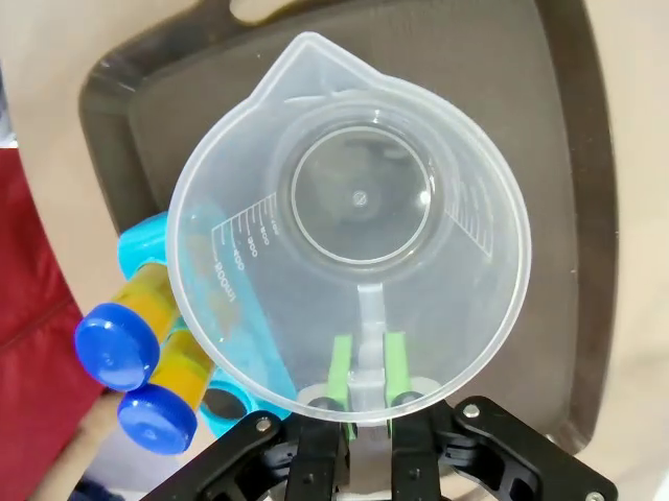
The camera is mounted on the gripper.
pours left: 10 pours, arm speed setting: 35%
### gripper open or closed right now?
closed on the handle

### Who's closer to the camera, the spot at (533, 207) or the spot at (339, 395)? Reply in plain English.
The spot at (339, 395), I think.

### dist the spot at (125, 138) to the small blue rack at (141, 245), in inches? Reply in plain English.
Around 3.1 inches, point to point.

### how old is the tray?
can't tell from the photo

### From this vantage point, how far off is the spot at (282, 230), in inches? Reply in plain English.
Around 7.1 inches.

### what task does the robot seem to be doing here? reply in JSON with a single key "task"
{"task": "holding or moving a clear plastic measuring jug by its handle"}

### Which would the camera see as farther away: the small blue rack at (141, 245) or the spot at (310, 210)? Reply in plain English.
The spot at (310, 210), by depth.

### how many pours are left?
There are 10 pours left.

